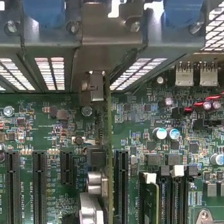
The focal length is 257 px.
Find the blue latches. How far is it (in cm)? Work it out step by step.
Pixel: (44, 1)
Edge pixels: (23, 6), (64, 2)
Span in the image = sqrt((64 - 23)^2 + (6 - 2)^2) = 41 px
True span ≈ 1.2 cm
Distance = focal length * true span / span in the image = 257 * 1.2 / 41 = 7.5 cm
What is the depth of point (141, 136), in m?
0.197
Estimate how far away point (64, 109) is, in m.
0.194
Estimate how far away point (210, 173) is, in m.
0.200
